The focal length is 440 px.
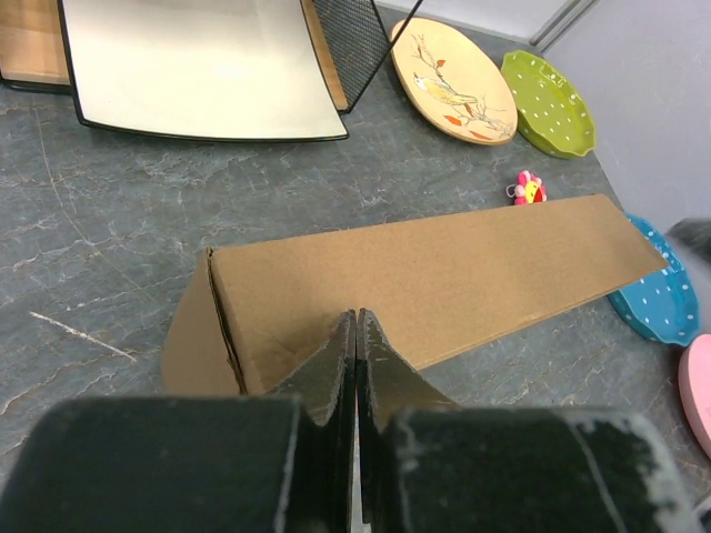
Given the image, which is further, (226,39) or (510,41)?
(510,41)

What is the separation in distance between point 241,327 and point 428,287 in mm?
76

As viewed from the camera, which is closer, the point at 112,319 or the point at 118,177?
the point at 112,319

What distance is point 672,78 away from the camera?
25.03 inches

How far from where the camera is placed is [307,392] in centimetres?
8.1

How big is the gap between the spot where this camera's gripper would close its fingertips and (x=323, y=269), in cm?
2.4

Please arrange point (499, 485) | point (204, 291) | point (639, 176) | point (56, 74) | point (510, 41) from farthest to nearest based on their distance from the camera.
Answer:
point (510, 41) → point (639, 176) → point (56, 74) → point (204, 291) → point (499, 485)

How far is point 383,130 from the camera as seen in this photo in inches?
19.12

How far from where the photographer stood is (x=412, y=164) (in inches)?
19.14

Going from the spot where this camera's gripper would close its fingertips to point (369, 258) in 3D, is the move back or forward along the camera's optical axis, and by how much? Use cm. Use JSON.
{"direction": "forward", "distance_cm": 2.0}

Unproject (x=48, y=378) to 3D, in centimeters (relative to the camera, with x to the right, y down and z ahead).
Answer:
(-18.8, 6.6, 25.9)

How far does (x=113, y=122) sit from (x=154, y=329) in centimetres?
14.7

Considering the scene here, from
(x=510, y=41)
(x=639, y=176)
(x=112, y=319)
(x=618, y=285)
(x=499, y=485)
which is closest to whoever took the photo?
(x=499, y=485)

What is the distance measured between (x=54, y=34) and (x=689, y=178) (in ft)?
2.55

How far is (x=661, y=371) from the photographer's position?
55.6 centimetres

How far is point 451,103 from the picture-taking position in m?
0.55

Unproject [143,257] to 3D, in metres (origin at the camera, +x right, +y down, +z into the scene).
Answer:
(-0.157, -0.008, 0.312)

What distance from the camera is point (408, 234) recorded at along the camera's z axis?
7.29 inches

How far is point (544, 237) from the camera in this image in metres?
0.23

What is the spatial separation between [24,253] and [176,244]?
9.2 cm

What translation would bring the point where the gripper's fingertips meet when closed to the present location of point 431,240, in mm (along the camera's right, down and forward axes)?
(32, -31, 40)

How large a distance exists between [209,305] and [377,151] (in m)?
0.36

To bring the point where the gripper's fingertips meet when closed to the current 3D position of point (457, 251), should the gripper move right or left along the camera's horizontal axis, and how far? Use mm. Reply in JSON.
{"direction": "right", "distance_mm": 44}

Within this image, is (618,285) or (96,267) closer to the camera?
(618,285)

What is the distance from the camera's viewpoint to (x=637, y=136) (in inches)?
26.83

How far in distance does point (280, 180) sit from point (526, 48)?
61.1 centimetres

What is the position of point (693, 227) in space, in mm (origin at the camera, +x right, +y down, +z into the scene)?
(180, -22, 233)
